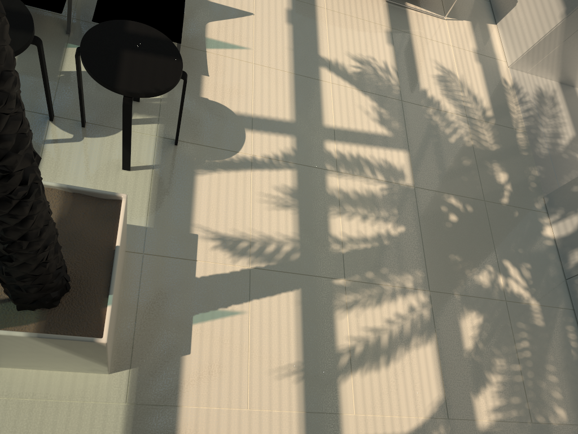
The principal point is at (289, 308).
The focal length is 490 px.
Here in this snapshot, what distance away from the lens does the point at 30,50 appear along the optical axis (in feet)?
13.5

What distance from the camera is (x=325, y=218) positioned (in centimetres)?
435

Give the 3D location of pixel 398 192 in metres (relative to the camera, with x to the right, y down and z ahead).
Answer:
(1.06, -1.11, 4.75)

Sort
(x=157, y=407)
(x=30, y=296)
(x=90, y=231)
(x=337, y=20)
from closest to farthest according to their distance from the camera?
(x=30, y=296), (x=90, y=231), (x=157, y=407), (x=337, y=20)

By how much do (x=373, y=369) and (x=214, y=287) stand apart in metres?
1.41

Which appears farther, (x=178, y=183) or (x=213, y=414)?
(x=178, y=183)

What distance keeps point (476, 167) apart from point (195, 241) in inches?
126

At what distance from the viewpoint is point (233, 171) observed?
4.25 m

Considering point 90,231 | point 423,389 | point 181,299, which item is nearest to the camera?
point 90,231

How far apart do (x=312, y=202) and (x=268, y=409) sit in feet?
6.27

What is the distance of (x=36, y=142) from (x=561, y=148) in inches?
220

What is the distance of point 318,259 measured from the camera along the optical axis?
13.7 feet

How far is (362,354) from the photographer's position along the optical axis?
3.93 metres

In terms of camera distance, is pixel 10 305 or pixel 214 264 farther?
pixel 214 264

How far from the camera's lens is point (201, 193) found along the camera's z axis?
4.06m

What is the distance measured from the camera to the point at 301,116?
187 inches

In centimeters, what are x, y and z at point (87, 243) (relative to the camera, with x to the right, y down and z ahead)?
(-120, -39, 293)

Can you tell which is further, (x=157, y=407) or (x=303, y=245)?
(x=303, y=245)

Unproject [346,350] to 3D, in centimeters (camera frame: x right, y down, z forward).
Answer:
(45, 33, 390)

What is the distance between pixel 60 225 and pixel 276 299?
1641mm

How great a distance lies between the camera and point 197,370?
3.47 meters

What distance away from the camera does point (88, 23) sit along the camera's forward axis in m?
4.40

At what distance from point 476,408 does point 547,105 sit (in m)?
4.26
